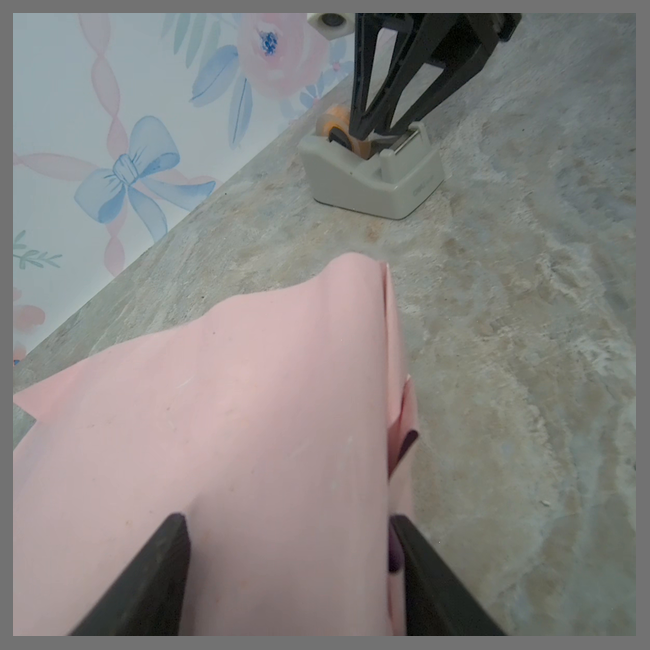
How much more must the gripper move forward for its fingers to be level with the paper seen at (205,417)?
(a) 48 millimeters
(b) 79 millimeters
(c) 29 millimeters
c
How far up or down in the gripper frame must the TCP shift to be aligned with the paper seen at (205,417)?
Up by 11 millimeters
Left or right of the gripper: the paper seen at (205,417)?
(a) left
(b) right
a
